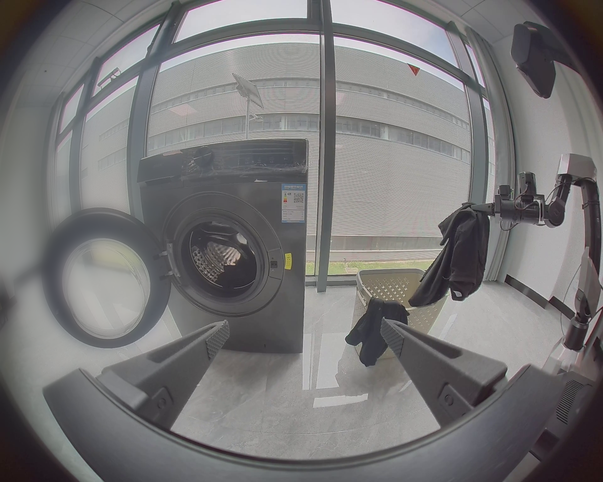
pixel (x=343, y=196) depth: 1062 millimeters
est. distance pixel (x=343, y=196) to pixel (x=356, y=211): 146 millimeters
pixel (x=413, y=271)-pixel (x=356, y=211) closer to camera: Pixel (x=413, y=271)
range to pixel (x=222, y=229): 527 millimeters
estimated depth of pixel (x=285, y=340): 611 millimeters
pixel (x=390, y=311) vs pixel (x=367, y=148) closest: Pixel (x=390, y=311)
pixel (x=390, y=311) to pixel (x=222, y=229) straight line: 631 millimeters
